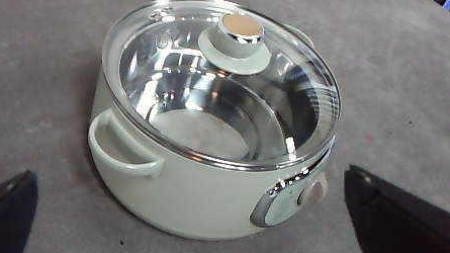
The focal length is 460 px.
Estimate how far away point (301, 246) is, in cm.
49.0
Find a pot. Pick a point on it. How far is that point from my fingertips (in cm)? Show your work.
Where the fingertips would meet: pixel (191, 183), depth ≈ 13.3 cm
Pot: pixel (194, 196), depth ≈ 39.5 cm
Forward = object depth - fingertip depth = 39.5 - 13.3 = 26.2 cm
Right of the fingertips ≈ 0.3 cm
Down from the fingertips ≈ 6.5 cm
Straight-line distance = sqrt(forward^2 + right^2 + down^2) = sqrt(26.2^2 + 0.3^2 + 6.5^2) = 27.0 cm
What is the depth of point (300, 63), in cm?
51.2
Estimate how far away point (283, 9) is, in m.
0.829
